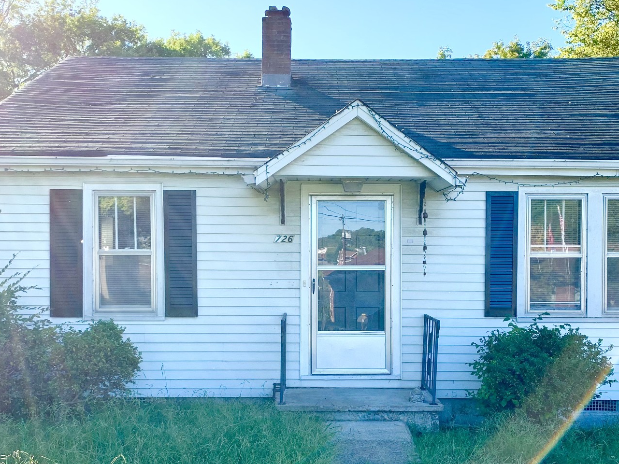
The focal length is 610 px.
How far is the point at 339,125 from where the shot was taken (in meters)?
6.02

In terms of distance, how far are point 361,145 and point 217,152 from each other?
1.70 meters

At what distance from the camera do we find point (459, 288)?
6.85 m

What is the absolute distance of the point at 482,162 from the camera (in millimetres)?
6643

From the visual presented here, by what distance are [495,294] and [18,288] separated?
17.0 feet

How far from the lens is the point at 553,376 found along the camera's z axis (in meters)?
5.75

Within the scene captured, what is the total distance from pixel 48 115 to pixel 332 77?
167 inches

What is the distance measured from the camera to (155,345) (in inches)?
270

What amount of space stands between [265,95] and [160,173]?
257cm

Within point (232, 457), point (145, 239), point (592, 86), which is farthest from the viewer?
point (592, 86)

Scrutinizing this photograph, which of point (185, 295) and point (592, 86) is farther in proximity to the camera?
point (592, 86)

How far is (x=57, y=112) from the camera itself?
801cm

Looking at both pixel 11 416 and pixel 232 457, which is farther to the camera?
pixel 11 416

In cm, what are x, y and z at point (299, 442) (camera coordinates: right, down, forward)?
(-8, 176, 509)

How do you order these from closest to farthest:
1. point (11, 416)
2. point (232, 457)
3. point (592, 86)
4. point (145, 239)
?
point (232, 457), point (11, 416), point (145, 239), point (592, 86)

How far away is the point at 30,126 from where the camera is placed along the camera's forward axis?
7.46 m

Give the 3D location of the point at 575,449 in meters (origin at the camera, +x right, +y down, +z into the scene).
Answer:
(2.47, 2.02, 5.57)

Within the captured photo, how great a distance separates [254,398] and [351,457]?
1975mm

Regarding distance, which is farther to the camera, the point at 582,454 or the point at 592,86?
the point at 592,86

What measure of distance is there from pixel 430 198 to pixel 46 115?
197 inches

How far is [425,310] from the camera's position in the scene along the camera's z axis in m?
6.85

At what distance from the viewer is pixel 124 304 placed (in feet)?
22.8

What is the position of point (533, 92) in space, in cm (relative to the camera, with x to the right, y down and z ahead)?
(333, -208, 891)
